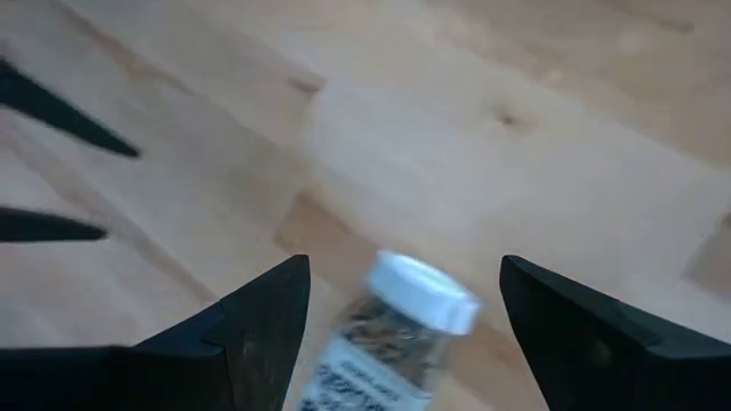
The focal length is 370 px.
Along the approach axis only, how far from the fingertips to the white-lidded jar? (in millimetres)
8

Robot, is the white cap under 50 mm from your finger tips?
Yes

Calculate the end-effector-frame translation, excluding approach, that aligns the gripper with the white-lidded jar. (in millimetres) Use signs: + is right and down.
-6, 43

